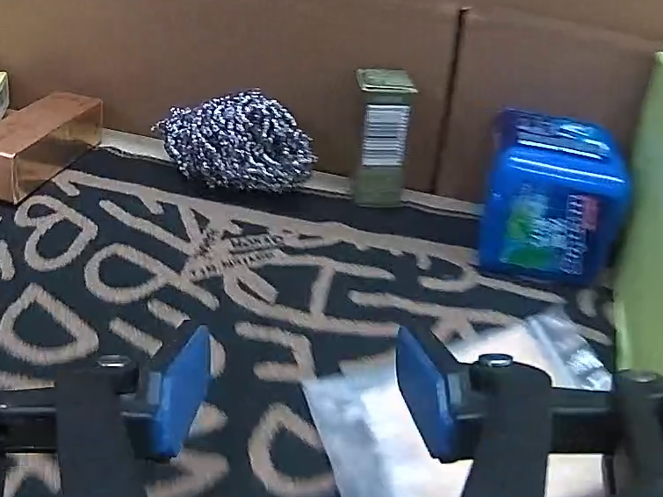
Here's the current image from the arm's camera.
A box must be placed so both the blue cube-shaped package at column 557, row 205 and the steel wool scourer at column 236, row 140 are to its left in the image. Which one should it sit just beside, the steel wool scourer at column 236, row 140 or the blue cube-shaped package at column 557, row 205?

The blue cube-shaped package

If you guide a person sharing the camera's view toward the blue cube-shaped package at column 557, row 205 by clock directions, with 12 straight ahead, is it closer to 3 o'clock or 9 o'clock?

3 o'clock

